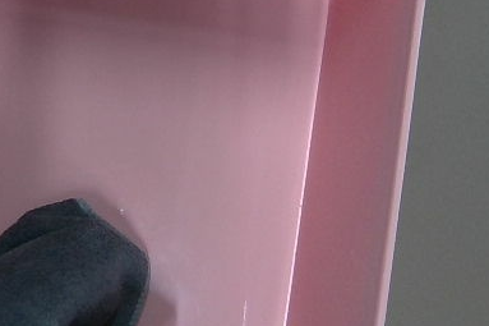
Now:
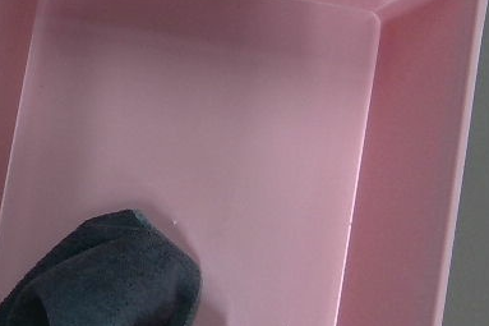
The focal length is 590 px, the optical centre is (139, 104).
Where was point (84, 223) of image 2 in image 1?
[26, 214]
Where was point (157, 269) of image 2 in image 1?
[100, 260]
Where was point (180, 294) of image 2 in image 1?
[127, 285]
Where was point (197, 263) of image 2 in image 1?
[144, 253]
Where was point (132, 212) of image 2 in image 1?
[75, 202]
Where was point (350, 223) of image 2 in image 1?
[301, 205]
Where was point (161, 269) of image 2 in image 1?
[104, 259]
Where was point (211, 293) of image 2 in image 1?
[160, 282]
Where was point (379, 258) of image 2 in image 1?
[328, 242]
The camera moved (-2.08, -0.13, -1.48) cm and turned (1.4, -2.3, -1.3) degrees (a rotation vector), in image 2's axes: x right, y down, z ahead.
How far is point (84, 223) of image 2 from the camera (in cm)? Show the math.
Same point in image 1: (26, 214)
Lens distortion: small
With the camera's turn undone = (26, 214) rotated by (-1.4, 2.3, 1.3) degrees = (47, 226)
Disparity in x = 47 - 84 = -37 px
Pixels from centre = 47 - 139 = -92 px
Depth = (focal length * move right - pixels from centre * move ahead) / disparity = (590 * (-2.08) - (-92) * (-1.48)) / (-37) = (-1227.2 - 136.16) / (-37) = -1363.36 / (-37) = 36.8 cm
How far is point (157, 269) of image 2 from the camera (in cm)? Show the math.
Same point in image 1: (100, 260)
Lens distortion: small
With the camera's turn undone = (100, 260) rotated by (-1.4, 2.3, 1.3) degrees = (120, 275)
Disparity in x = 120 - 157 = -37 px
Pixels from centre = 120 - 139 = -19 px
Depth = (focal length * move right - pixels from centre * move ahead) / disparity = (590 * (-2.08) - (-19) * (-1.48)) / (-37) = (-1227.2 - 28.12) / (-37) = -1255.32 / (-37) = 33.9 cm
